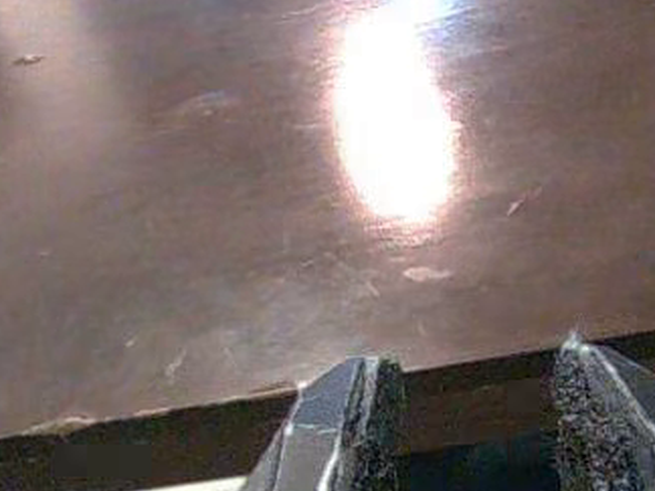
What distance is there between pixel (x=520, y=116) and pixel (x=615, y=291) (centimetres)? Roughly 14.7cm in a straight line.
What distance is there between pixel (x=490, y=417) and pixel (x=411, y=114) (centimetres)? Roughly 19.9cm in a straight line.
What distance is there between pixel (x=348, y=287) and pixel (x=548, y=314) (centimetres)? Roughly 9.1cm in a straight line.
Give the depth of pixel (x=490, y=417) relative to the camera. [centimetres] Looks like 34.2cm.
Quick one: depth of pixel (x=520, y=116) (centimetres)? 44.4cm from the camera.
